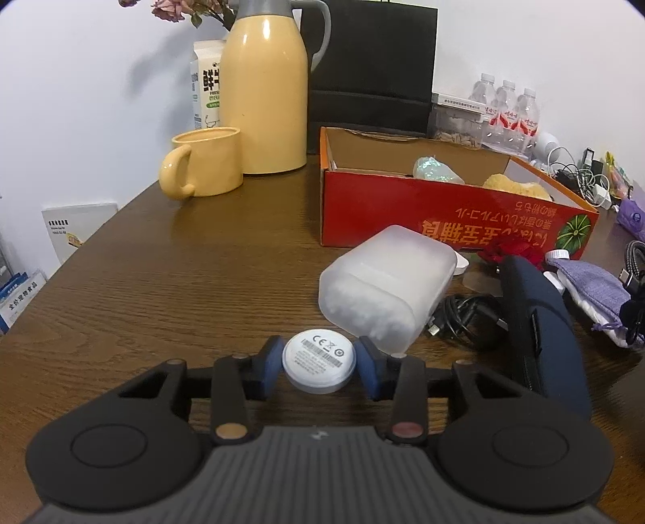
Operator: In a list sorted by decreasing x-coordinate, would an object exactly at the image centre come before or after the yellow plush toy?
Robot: After.
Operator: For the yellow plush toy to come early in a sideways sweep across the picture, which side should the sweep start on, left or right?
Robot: Right.
